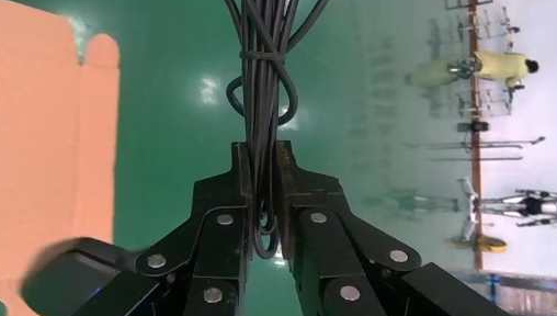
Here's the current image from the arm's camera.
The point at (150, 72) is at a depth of 0.712 metres.
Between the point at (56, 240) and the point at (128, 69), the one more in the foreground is the point at (56, 240).
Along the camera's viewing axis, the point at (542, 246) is 4.530 metres out.
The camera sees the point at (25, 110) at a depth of 0.463 metres.
